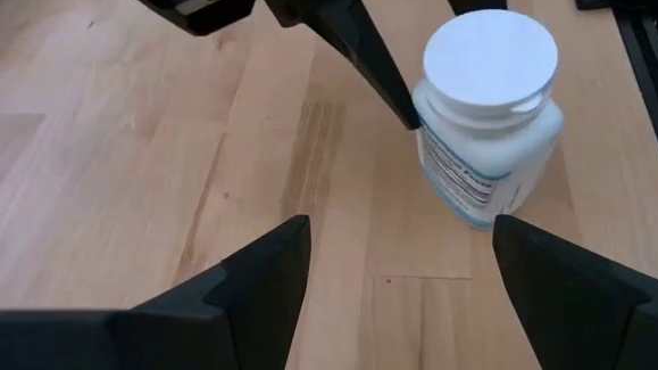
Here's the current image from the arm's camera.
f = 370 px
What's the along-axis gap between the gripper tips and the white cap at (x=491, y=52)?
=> 1.6 cm.
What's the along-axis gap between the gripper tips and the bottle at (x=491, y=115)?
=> 0.7 cm.
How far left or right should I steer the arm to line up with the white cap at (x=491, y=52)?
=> 2.6 cm right.
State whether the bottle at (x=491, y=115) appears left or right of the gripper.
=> Right.
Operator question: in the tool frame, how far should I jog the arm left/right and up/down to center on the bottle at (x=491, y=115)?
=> 2.5 cm right; 3.4 cm up.
